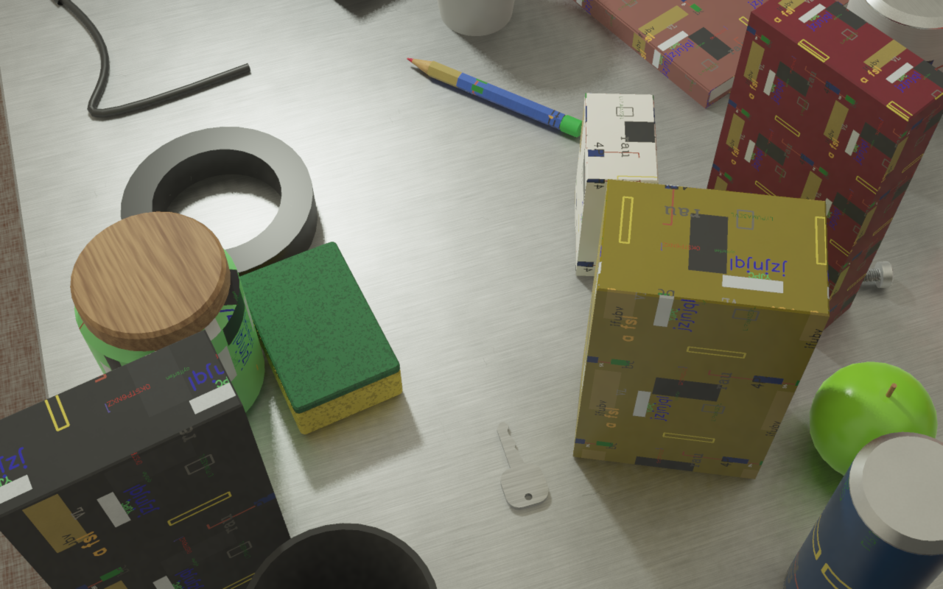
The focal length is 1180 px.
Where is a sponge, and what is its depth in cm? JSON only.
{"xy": [320, 337], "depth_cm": 63.0}
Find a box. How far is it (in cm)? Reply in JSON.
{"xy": [610, 155], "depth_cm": 62.1}
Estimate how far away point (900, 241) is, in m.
0.699
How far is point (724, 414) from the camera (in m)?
0.562
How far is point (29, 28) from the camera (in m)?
0.805
